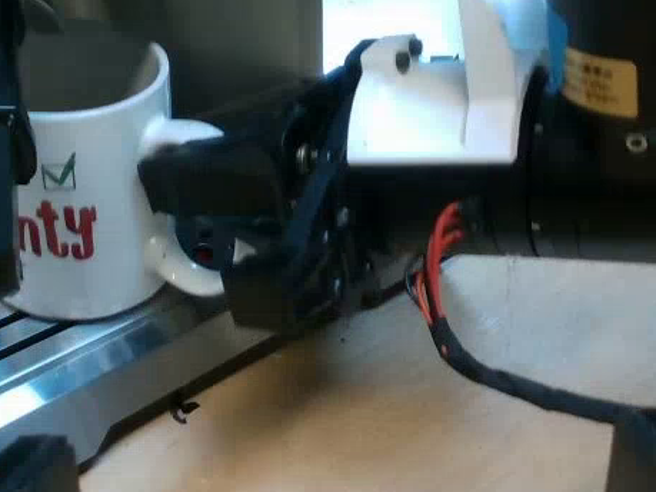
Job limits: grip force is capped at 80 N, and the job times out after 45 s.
Who's farther from the camera here, point (456, 416) or point (116, 341)? Return JSON.
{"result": "point (456, 416)"}
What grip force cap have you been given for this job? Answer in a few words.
80 N
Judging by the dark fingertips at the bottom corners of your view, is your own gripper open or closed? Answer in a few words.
It looks open.
For this image, is point (136, 179) less than 48 cm away from the camera? Return JSON.
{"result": true}
Could you figure out which of point (332, 140) and the tray located at (35, 358) is farther away? Return JSON.
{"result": "tray located at (35, 358)"}
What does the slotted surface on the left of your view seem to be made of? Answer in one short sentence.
It seems to be made of shiny metal.
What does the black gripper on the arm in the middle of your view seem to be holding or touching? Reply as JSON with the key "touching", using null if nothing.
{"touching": "mug handle"}
